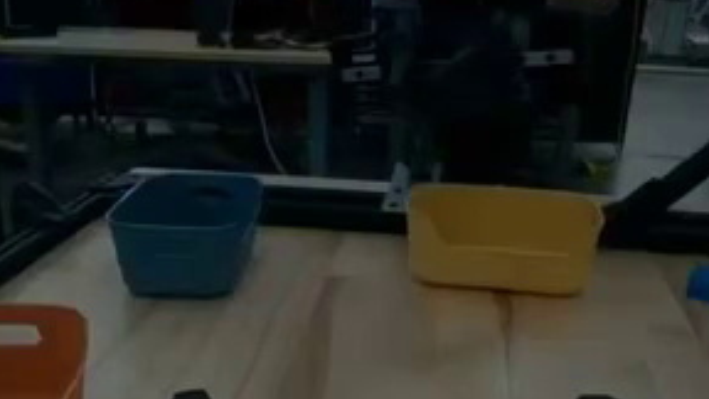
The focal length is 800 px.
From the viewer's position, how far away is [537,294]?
2.035 feet

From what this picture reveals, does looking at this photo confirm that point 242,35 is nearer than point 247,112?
Yes

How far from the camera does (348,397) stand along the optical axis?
460 millimetres

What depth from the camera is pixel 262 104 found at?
337.3 cm

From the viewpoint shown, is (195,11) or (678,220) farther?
(195,11)

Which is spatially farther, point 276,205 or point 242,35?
point 242,35

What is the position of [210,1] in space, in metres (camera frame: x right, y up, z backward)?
(-0.516, 0.701, -2.949)

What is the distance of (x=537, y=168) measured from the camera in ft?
2.498

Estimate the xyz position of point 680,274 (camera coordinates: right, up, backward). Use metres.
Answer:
(0.274, -0.064, -0.672)

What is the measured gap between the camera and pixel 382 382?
478mm

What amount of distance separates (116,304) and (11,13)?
316.3 cm

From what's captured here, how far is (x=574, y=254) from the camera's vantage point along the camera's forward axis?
604mm

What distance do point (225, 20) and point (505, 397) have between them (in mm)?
2615

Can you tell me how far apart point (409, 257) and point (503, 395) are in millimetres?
235

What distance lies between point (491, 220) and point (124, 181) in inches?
14.96

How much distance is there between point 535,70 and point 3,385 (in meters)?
0.397

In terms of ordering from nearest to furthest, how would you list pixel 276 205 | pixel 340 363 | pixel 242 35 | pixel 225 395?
pixel 225 395, pixel 340 363, pixel 276 205, pixel 242 35

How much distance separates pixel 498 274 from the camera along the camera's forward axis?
0.617m

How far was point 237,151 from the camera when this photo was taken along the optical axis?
3472 mm

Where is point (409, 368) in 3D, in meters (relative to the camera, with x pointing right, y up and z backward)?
(0.035, -0.107, -0.501)

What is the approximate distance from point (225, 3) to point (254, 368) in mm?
2588

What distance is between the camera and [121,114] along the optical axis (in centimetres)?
347.6

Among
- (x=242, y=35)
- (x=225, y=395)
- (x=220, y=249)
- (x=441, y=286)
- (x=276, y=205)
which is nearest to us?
(x=225, y=395)
